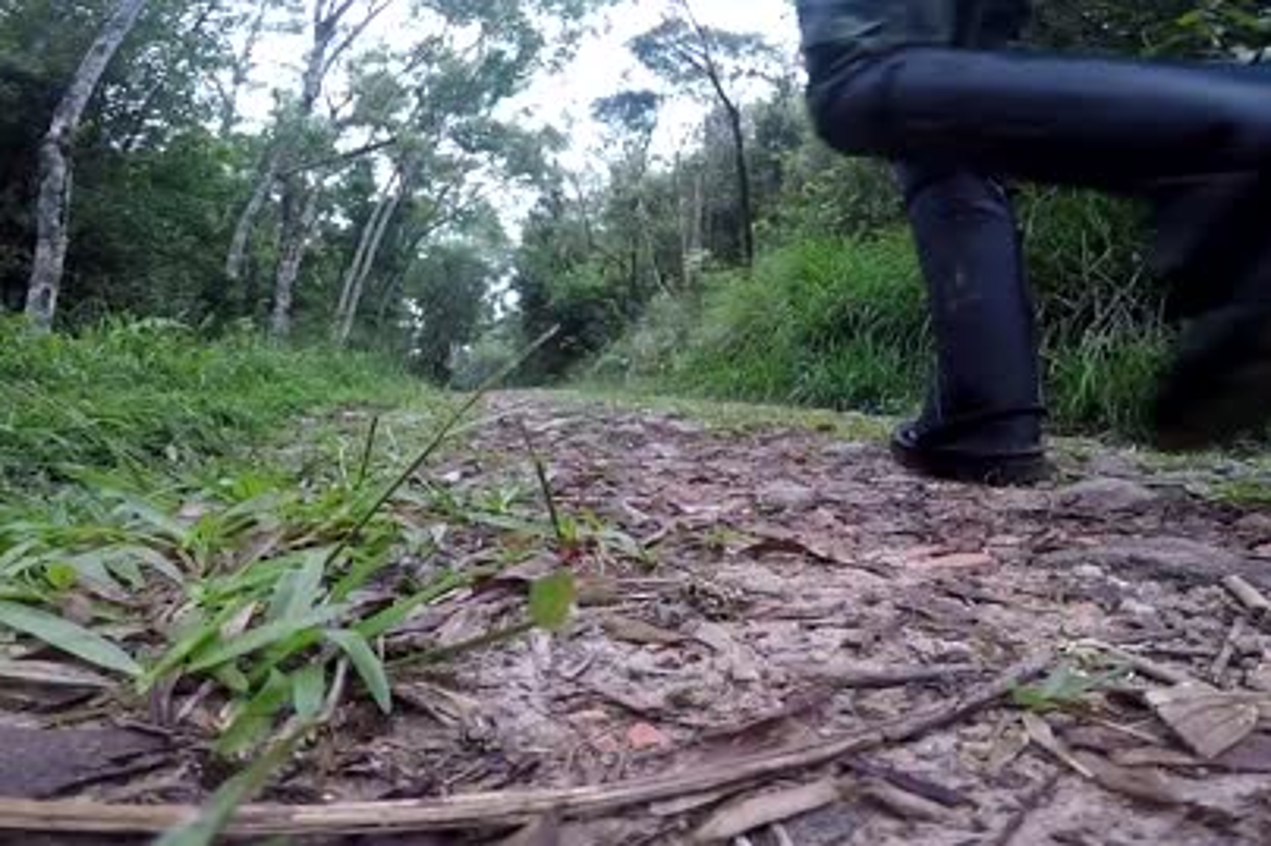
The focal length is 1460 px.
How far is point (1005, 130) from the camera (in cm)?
123.9
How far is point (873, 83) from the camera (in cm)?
130.3
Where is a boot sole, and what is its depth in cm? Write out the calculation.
Position in the image: (976, 467)
Opposite edges: (891, 454), (1052, 473)
Size in pixels = sqrt((1052 - 891)^2 + (473 - 454)^2) = 162 px
Real size: about 21.0 cm
Depth = focal length * real size / size in pixels = 1460 * 21.0 / 162 = 189.3 cm
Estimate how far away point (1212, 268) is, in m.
1.149
